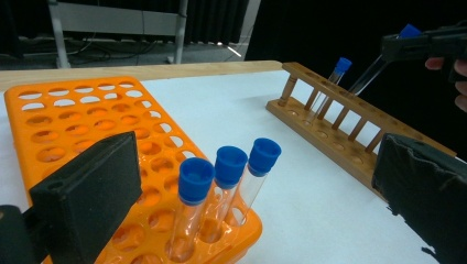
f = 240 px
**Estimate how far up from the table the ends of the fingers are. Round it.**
Approximately 13cm.

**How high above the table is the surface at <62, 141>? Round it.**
Approximately 5cm.

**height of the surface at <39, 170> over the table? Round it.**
Approximately 5cm.

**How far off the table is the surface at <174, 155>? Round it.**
Approximately 5cm.

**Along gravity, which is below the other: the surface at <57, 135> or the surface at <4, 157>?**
The surface at <4, 157>.

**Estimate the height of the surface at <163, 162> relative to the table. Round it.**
Approximately 5cm.

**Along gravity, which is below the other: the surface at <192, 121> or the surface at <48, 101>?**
The surface at <192, 121>.

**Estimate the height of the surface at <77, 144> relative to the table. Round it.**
Approximately 5cm.

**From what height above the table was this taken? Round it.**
Approximately 20cm.

